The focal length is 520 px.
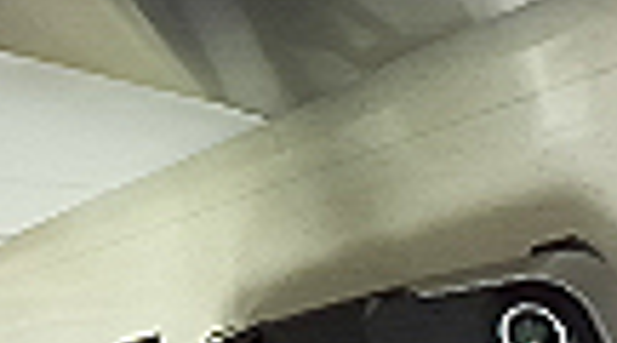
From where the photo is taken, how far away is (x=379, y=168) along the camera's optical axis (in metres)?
0.915

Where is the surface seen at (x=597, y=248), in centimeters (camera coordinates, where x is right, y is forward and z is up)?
(38.4, 75.7, -10.2)

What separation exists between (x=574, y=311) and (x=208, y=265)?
2.442ft

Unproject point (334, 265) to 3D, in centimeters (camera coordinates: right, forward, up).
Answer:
(4.3, 94.3, -16.6)

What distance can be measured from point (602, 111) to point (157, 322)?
3.131 ft

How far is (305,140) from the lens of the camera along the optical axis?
99.8 centimetres

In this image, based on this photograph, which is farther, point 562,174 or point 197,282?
point 197,282

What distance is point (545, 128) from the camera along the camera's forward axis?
800 mm

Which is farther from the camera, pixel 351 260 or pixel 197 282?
pixel 197 282

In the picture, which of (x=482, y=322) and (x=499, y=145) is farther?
(x=499, y=145)

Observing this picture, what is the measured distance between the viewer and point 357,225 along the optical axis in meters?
0.927

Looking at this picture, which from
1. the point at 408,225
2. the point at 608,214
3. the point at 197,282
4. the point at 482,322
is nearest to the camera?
the point at 482,322

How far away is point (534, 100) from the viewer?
0.808 m

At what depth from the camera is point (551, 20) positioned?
0.802 metres

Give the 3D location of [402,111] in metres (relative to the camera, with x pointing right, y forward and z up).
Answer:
(0.158, 0.901, 0.103)

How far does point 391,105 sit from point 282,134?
228 millimetres

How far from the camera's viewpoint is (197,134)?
908mm

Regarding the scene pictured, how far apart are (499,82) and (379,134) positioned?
0.205 m

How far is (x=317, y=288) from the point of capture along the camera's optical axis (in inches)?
37.66

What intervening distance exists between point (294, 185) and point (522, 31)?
0.464 meters

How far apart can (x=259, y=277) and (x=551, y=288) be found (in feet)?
1.976

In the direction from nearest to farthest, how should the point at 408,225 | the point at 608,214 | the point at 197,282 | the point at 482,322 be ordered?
the point at 482,322 < the point at 608,214 < the point at 408,225 < the point at 197,282

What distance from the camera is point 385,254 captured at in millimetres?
897
